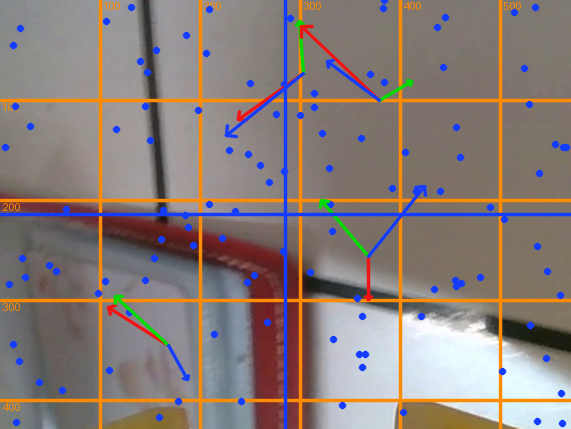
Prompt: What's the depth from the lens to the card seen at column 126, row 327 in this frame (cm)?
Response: The camera is 14.4 centimetres from the card seen at column 126, row 327.

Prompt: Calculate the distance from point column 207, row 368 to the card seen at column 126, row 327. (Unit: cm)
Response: It's about 2.5 centimetres.

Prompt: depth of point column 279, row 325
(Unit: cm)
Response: Maybe 12.8 centimetres.

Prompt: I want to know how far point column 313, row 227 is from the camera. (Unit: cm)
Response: Roughly 12.2 centimetres.

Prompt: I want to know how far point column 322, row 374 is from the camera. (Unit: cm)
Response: 13.0 centimetres or so.

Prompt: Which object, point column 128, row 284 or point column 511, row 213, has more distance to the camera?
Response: Point column 128, row 284 is further away.

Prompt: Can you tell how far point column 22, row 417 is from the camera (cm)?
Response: 16.6 centimetres from the camera.

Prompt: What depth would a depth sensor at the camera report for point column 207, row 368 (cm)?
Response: Estimated at 13.0 centimetres.

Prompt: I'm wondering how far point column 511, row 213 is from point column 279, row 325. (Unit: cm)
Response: Around 5.2 centimetres.

